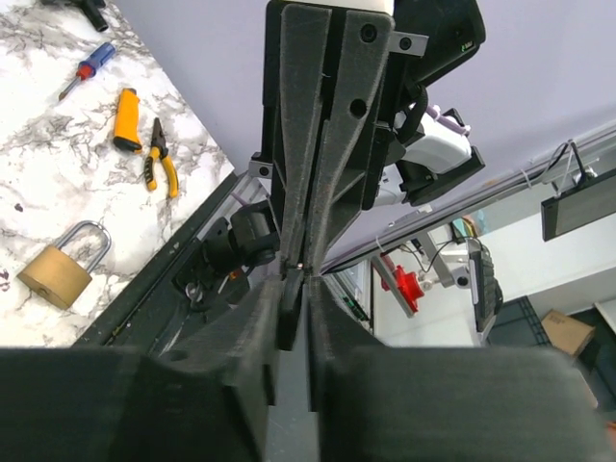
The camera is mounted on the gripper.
(1) The spot at (265, 229) is how far from the camera?
[A] 259 mm [B] 1166 mm [C] 549 mm [D] 122 mm
Solution: [C] 549 mm
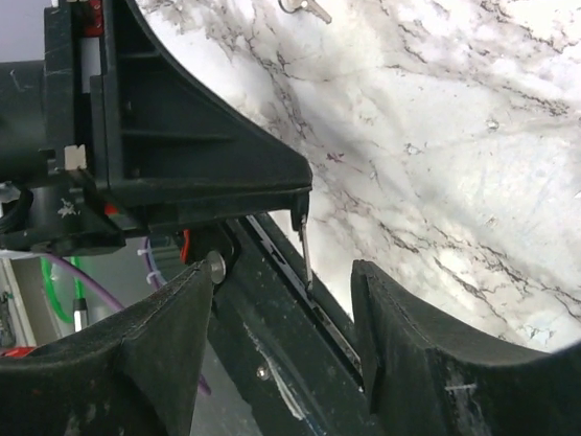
(2) The spot at (561, 176) is how far from the camera?
[A] 125 mm [B] 180 mm
Solution: [B] 180 mm
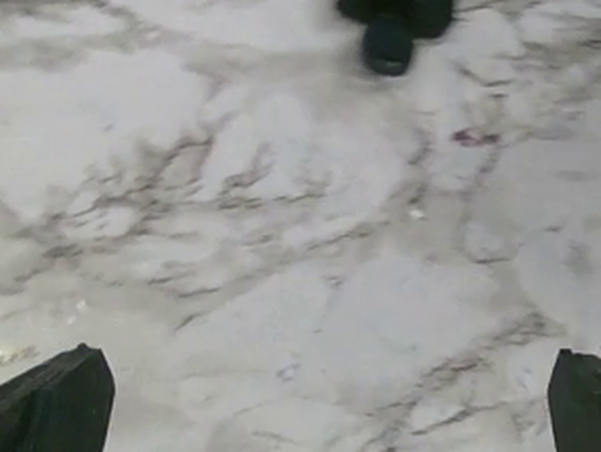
(3) The spot at (393, 355) is how far from the camera?
[A] 684 mm [B] 358 mm
Solution: [B] 358 mm
